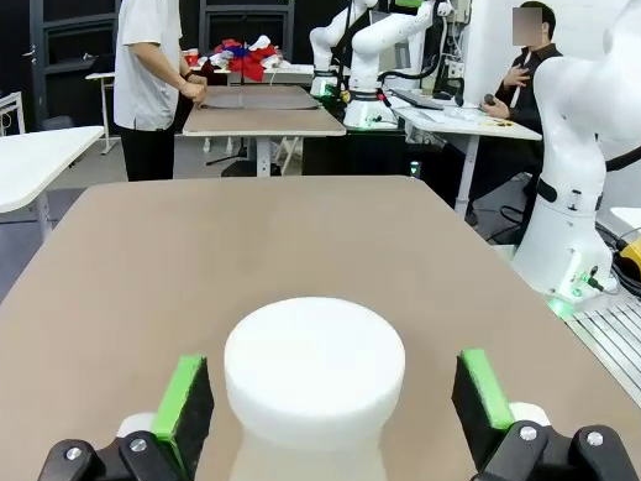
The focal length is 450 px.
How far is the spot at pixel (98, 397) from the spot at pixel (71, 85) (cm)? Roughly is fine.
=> 507
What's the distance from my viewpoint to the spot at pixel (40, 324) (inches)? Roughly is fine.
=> 15
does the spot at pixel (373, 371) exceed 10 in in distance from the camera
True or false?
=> False
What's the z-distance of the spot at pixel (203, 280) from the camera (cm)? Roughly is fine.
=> 46
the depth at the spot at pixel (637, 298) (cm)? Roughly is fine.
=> 69
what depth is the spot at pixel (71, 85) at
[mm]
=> 4239
